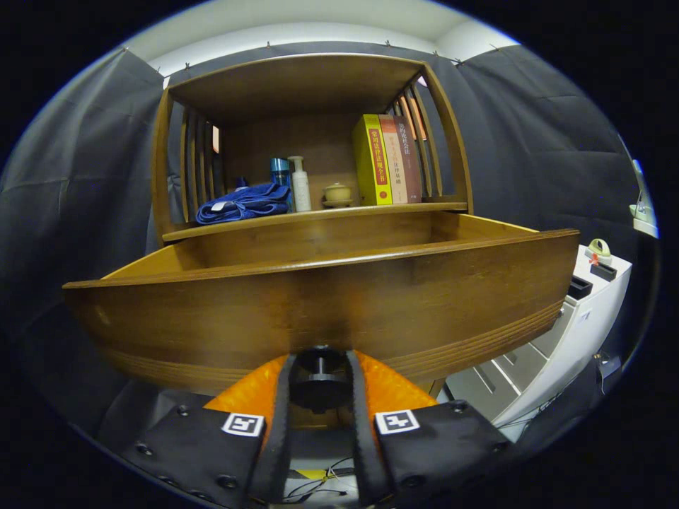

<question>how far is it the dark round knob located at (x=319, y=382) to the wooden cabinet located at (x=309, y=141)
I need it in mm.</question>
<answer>730 mm</answer>
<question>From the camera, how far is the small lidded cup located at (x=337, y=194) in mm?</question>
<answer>613 mm</answer>
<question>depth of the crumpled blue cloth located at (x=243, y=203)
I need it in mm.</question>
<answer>415 mm</answer>
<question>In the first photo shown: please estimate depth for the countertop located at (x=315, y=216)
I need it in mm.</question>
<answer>346 mm</answer>
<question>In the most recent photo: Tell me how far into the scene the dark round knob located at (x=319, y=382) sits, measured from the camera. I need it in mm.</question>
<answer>99 mm</answer>
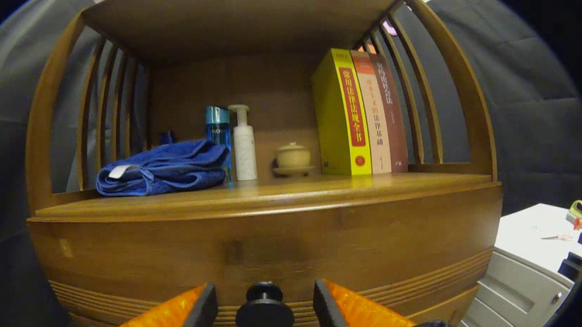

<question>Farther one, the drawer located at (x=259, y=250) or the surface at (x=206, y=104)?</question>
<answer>the surface at (x=206, y=104)</answer>
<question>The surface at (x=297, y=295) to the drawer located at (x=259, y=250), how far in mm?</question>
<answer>55 mm</answer>
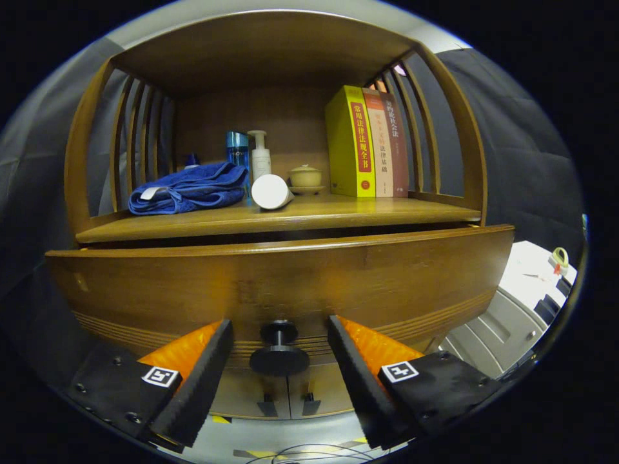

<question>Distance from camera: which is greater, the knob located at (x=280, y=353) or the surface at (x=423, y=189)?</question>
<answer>the surface at (x=423, y=189)</answer>
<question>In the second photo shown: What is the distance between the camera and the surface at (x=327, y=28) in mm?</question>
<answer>447 mm</answer>
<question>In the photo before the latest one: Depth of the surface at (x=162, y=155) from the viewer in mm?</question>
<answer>288 mm</answer>
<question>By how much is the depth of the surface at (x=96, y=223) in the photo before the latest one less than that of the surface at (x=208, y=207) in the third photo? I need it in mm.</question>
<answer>135 mm</answer>
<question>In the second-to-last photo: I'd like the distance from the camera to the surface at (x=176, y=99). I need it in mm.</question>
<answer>519 mm</answer>
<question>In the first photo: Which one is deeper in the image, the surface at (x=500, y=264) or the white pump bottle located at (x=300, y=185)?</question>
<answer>the white pump bottle located at (x=300, y=185)</answer>
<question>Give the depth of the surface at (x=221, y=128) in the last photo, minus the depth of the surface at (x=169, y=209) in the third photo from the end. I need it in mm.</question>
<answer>118 mm</answer>
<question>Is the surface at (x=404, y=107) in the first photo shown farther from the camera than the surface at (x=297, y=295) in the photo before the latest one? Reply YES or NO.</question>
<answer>YES</answer>
